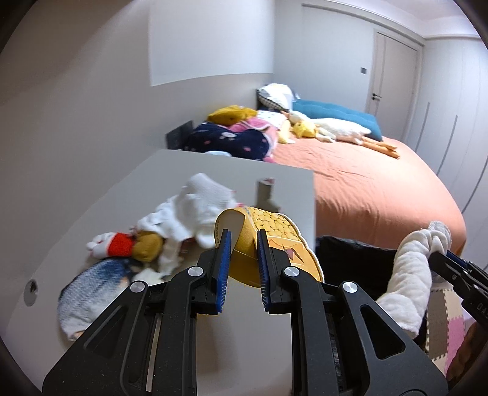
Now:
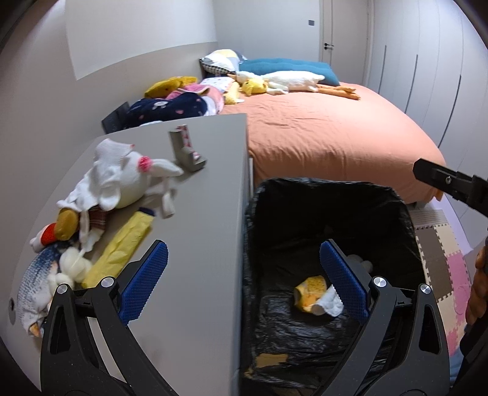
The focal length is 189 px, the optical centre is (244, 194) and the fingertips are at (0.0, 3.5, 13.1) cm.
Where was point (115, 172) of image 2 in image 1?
[217, 214]
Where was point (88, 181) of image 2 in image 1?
[173, 208]
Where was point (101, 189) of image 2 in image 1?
[199, 225]
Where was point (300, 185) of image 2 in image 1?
[347, 245]
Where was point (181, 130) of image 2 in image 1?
[270, 184]
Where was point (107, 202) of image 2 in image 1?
[205, 240]
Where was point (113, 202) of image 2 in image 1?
[211, 241]
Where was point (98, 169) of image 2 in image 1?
[196, 205]
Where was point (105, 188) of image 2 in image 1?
[205, 226]
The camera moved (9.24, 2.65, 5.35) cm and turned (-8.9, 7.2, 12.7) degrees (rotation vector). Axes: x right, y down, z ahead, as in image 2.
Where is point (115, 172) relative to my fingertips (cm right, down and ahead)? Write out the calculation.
In image 1: (217, 214)
Lens distortion: too large to triangulate
Depth ≈ 18.7 cm
Right of the camera ≈ -15.5 cm
Down from the camera ≈ -2.6 cm
From the fingertips = (right, down, depth) - fingertips = (-15.5, -2.6, 18.7) - (0.0, 3.5, 13.1) = (-15.5, -6.1, 5.6) cm
Between the fingers? no
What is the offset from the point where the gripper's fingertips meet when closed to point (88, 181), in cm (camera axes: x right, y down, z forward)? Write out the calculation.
In image 1: (173, 208)
Lens distortion: too large to triangulate
Depth ≈ 20.5 cm
Right of the camera ≈ -22.8 cm
Down from the camera ≈ -1.9 cm
From the fingertips = (right, down, depth) - fingertips = (-22.8, -1.9, 20.5) - (0.0, 3.5, 13.1) = (-22.8, -5.4, 7.4) cm
Between the fingers? no
